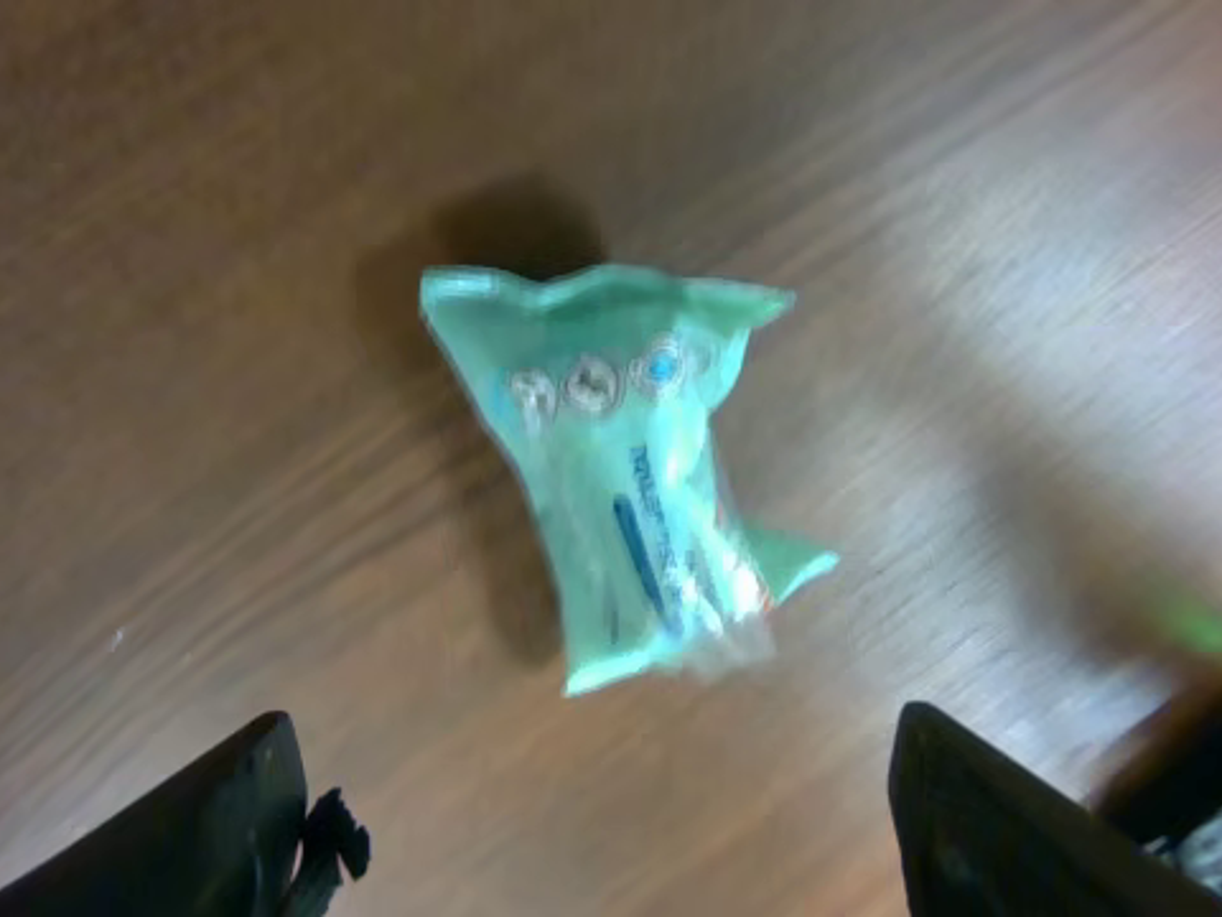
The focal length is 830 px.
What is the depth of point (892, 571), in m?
0.283
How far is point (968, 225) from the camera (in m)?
0.245
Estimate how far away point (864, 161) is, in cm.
22.7
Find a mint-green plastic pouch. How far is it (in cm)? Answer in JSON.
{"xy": [596, 355], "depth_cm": 17.7}
